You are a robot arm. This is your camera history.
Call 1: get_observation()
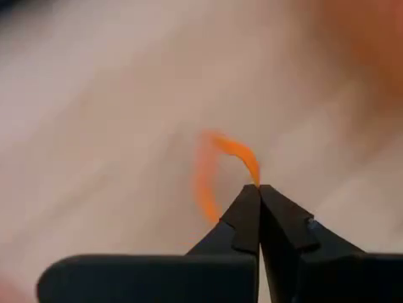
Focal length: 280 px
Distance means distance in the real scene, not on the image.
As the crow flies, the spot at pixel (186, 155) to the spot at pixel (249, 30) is 0.093 m.
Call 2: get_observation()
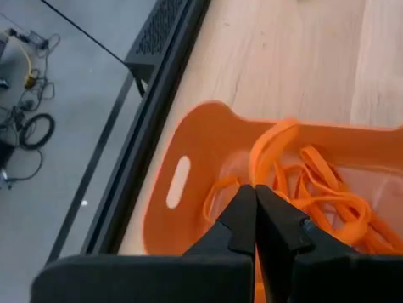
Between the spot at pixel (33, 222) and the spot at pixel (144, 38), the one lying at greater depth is the spot at pixel (33, 222).
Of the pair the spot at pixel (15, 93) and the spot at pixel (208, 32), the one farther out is the spot at pixel (15, 93).
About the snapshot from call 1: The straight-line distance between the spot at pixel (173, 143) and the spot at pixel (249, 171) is 0.049 m.
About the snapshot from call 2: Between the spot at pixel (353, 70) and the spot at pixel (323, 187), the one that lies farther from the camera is the spot at pixel (353, 70).
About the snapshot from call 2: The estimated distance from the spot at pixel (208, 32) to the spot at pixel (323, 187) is 0.202 m.
